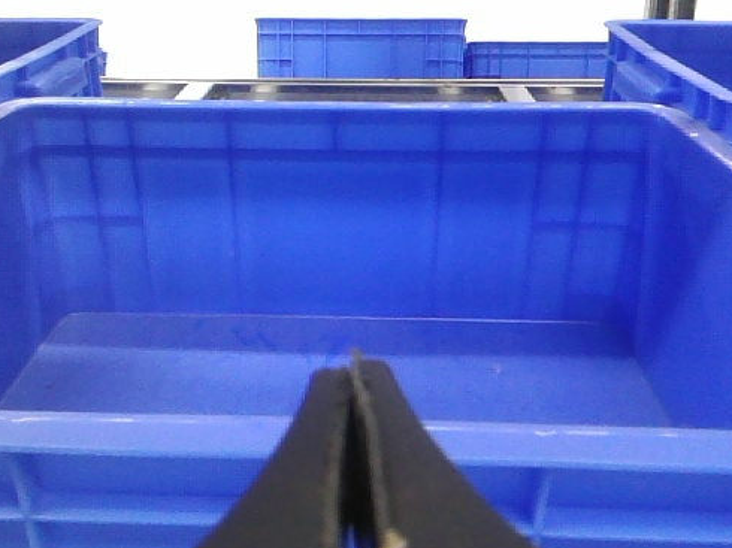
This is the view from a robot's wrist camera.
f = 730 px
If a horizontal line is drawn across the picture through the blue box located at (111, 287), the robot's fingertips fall below it.
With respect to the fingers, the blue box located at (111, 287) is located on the left.
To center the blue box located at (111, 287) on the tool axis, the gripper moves 17 cm left and 16 cm down.
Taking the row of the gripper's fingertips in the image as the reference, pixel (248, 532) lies below it.
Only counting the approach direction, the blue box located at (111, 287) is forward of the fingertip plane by 38 cm.
